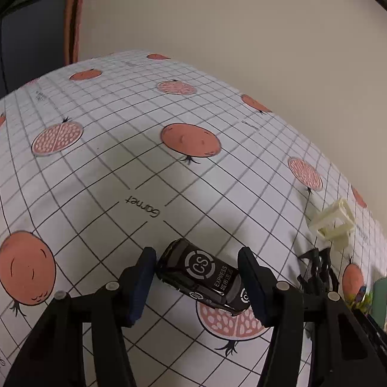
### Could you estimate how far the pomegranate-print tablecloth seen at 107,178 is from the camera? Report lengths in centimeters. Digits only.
15.2

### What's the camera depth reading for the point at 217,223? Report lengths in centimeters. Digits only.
15.4

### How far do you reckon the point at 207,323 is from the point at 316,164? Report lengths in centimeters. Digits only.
29.6

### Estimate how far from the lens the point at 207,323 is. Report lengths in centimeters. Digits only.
10.6

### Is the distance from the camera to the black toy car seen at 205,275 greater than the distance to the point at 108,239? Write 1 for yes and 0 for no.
0

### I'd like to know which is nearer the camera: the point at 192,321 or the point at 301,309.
point at 301,309

